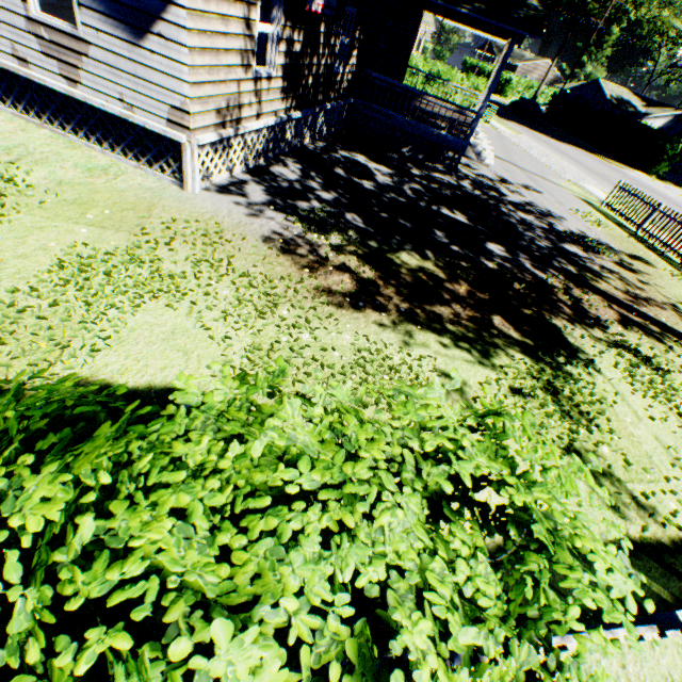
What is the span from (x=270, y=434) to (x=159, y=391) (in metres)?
2.94

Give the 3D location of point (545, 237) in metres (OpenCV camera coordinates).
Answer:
(6.70, -3.41, 11.20)

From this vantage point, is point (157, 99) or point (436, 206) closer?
point (157, 99)

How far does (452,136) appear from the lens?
13445 millimetres

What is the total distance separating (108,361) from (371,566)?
394cm

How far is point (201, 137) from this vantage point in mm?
6512

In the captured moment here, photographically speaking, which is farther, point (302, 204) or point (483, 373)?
point (302, 204)

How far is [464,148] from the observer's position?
1359 centimetres

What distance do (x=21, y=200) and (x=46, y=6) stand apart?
446 inches

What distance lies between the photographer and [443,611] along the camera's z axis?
120cm

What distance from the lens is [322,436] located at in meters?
1.50

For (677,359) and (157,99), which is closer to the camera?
(157,99)

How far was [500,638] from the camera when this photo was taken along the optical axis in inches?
46.1

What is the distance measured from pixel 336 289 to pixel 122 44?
18.0 ft

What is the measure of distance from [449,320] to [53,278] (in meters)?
6.12

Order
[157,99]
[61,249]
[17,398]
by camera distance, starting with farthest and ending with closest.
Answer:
1. [157,99]
2. [61,249]
3. [17,398]

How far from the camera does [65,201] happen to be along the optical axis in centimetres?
580

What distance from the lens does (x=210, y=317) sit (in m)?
4.81

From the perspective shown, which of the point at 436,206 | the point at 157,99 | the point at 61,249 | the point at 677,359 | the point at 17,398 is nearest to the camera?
the point at 17,398

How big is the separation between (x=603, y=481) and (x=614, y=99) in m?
62.8

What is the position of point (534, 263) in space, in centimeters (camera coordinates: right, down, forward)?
(530, -212, 934)

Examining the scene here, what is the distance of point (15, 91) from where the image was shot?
709 centimetres

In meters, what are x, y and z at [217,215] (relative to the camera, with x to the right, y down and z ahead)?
(-2.44, -2.49, 6.77)
